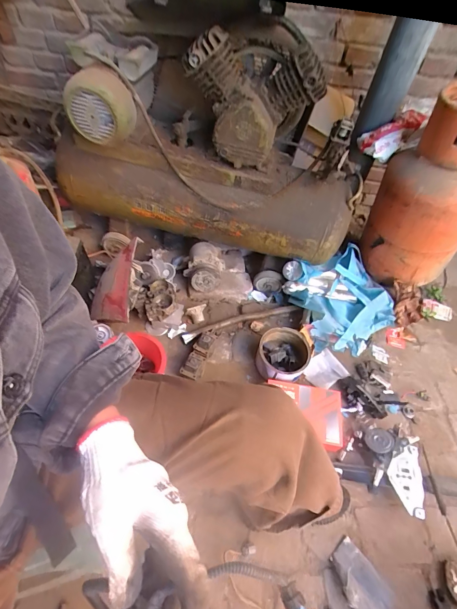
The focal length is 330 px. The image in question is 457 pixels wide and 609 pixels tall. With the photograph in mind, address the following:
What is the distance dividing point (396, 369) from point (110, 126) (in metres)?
1.085

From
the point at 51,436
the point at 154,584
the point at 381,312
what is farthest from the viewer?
the point at 381,312

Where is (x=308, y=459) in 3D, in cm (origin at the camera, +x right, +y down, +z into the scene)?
(12.9, 25.0, 53.0)

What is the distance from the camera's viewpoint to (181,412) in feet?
1.438

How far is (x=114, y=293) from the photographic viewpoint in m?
0.935

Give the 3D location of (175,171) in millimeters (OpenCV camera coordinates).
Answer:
(-149, -373, 923)

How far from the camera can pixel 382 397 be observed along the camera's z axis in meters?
0.981

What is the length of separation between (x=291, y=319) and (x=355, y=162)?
53.5 cm

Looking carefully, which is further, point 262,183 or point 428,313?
point 428,313

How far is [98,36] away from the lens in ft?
2.594

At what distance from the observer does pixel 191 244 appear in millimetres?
1222

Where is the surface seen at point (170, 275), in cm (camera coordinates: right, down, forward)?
(-19.6, -9.9, 112.1)

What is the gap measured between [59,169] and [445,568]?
1.401 metres

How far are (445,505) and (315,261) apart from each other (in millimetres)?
734

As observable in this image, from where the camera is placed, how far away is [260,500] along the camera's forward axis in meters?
0.546

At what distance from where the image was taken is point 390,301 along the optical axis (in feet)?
3.674

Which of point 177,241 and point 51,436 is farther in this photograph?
point 177,241

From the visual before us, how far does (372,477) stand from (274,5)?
107.8 centimetres

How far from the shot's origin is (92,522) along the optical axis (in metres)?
0.265

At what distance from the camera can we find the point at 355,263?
1191 mm

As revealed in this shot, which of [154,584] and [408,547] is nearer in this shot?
[154,584]

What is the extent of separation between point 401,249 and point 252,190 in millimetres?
541

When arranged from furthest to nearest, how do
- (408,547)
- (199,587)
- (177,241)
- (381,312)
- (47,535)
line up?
1. (177,241)
2. (381,312)
3. (408,547)
4. (47,535)
5. (199,587)
